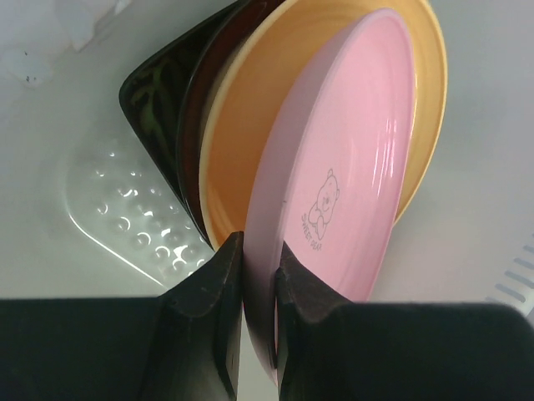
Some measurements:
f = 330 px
Prompt: I need the distance between the fingertips and the pink plate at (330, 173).
[1] 13.3 centimetres
[2] 7.2 centimetres
Response: [2] 7.2 centimetres

